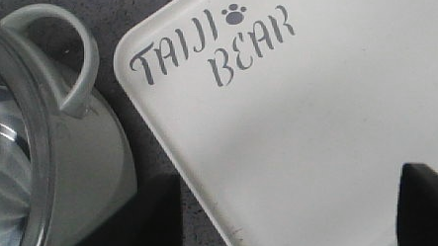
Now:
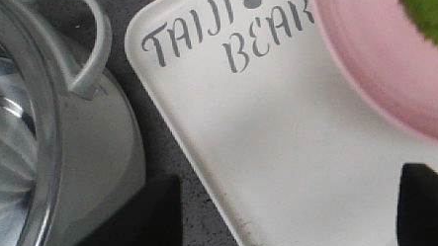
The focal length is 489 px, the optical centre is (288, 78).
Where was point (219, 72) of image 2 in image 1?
[206, 87]
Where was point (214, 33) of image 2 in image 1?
[199, 49]
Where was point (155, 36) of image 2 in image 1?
[143, 55]
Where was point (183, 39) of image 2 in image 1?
[169, 57]
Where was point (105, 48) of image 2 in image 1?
[93, 68]
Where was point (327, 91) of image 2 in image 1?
[309, 99]
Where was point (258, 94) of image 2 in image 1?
[243, 106]
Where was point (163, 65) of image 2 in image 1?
[151, 83]
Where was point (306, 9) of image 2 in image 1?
[286, 22]
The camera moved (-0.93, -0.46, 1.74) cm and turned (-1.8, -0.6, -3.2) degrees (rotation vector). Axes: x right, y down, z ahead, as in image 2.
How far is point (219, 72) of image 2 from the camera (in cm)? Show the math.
Same point in image 1: (206, 87)
Lens distortion: small
Corrected for the turn = (206, 87) rotated by (1.8, 0.6, 3.2) degrees = (211, 67)
Disparity in x = 211 − 219 = -8 px, too small to triangulate
Depth by eye ≈ 38.1 cm
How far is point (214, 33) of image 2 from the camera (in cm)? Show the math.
Same point in image 1: (199, 49)
Lens distortion: small
Corrected for the turn = (199, 49) rotated by (1.8, 0.6, 3.2) degrees = (206, 29)
Disparity in x = 206 − 214 = -8 px, too small to triangulate
Depth by eye ≈ 39.0 cm
